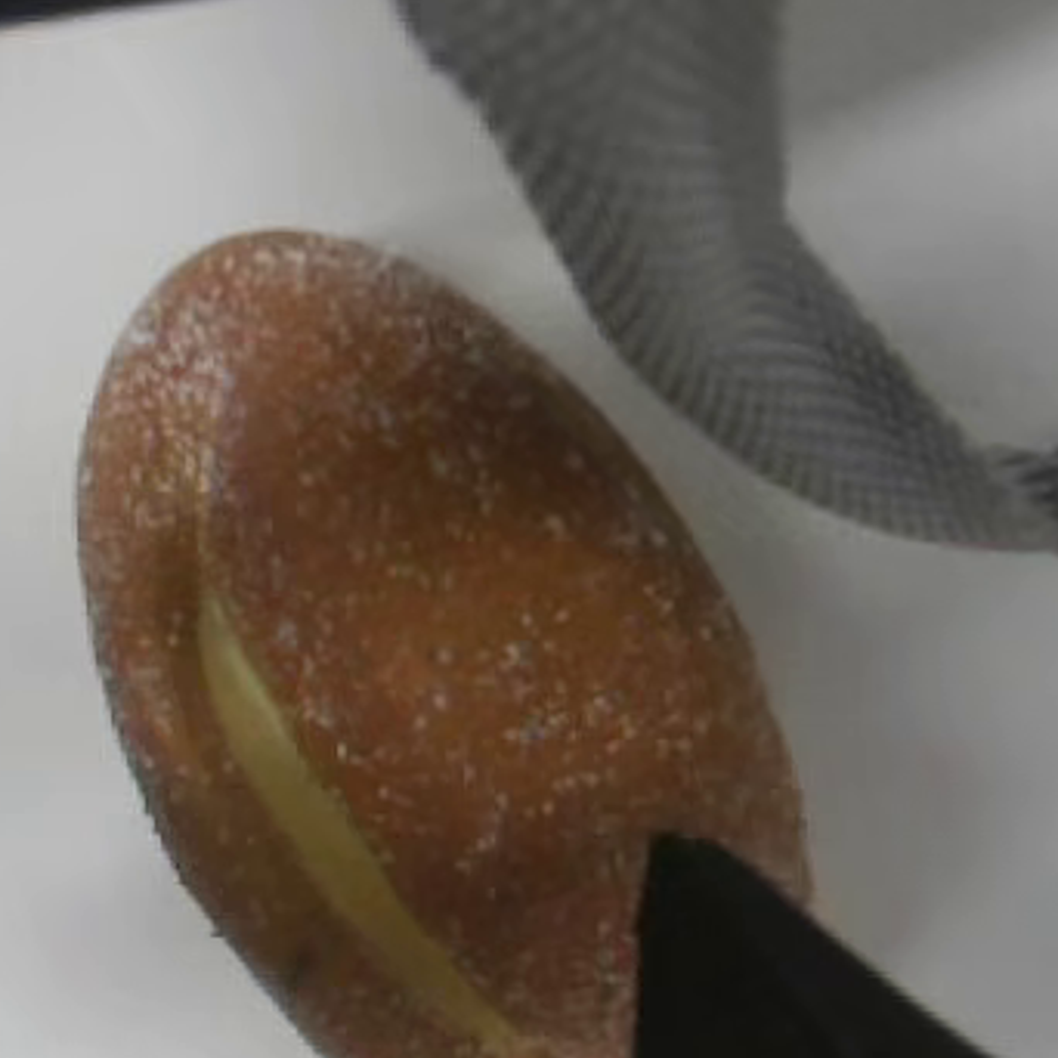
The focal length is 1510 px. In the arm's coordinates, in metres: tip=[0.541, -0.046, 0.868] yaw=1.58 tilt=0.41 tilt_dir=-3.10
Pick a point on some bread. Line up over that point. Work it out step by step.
Bread: pixel (425, 657)
Spot straight below the gripper: (288, 888)
Error right in the picture ≈ 0.013 m
Error up in the picture ≈ 0.023 m
Picture right, in the arm's axes = (cos(yaw), sin(yaw)) = (cos(1.58), sin(1.58)) = (-0.009, 1.000)
Picture up, in the arm's axes = (-sin(yaw), cos(yaw)) = (-1.000, -0.009)
Move = error right · picture right + error up · picture up = 0.013 · (-0.009, 1.000) + 0.023 · (-1.000, -0.009) = (-0.023, 0.013) m
Goal = tip + move = (0.541, -0.046) + (-0.023, 0.013) = (0.518, -0.033) m
Length of the move = √((-0.023)² + 0.013²) = 0.026 m
Lined up before moving (within 0.02 m)? 0.026 ≥ 0.02, so no
